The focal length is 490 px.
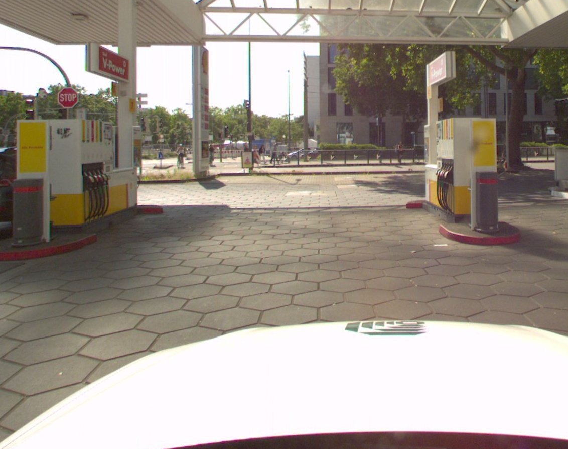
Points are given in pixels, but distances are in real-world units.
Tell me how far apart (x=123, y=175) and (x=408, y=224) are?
18.6 feet

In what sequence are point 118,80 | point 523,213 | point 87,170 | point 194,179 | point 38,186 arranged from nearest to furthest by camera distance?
point 38,186
point 87,170
point 523,213
point 118,80
point 194,179

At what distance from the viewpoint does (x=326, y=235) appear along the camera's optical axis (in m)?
8.16

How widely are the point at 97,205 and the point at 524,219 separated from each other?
7.80 meters

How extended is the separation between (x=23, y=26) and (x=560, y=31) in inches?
624

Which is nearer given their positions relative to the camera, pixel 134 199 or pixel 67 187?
pixel 67 187

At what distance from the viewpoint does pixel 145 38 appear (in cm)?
1588

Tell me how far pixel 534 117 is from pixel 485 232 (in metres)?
73.2

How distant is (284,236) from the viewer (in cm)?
826

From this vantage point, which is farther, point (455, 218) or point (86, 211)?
point (86, 211)

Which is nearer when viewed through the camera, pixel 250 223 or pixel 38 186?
pixel 38 186

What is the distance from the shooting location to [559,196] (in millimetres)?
12187

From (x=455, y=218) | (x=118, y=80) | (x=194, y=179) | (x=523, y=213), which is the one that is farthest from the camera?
(x=194, y=179)

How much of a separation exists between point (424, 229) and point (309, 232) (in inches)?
78.4

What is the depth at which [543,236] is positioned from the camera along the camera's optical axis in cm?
726

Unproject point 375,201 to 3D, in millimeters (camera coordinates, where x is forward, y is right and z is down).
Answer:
(12789, 2457, -584)

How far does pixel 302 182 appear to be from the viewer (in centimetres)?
2028

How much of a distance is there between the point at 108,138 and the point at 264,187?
29.9 feet

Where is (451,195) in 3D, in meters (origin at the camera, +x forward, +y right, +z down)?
(8.39, 3.01, -0.47)

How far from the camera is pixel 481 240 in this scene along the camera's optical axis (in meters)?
7.03

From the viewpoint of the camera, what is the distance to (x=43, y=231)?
25.7ft

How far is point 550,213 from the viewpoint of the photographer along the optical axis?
30.8 feet

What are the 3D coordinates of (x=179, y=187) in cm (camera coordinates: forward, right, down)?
(1894, -364, -144)
